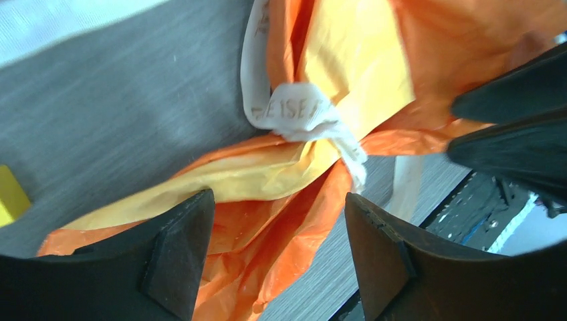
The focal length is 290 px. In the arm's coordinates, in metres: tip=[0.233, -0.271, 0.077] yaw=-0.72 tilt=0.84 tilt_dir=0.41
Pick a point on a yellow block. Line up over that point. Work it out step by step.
Yellow block: pixel (15, 200)
Spot straight below the gripper: (274, 195)
Gap right in the image ≈ -0.121 m
Gap up in the image ≈ 0.000 m
Image right, in the arm's axes = (cos(yaw), sin(yaw)) = (cos(-0.72), sin(-0.72)) = (0.752, -0.659)
Image up, in the arm's axes = (-sin(yaw), cos(yaw)) = (0.659, 0.752)
Move = gap right × image right + gap up × image up = -0.121 × (0.752, -0.659) + 0.000 × (0.659, 0.752) = (-0.091, 0.080) m
Goal = tip + move = (0.233, -0.271) + (-0.091, 0.080) = (0.142, -0.191) m
Length of the move = √((-0.091)² + 0.080²) = 0.121 m
Lined up to begin with (within 0.02 m)? 0.121 ≥ 0.02, so no
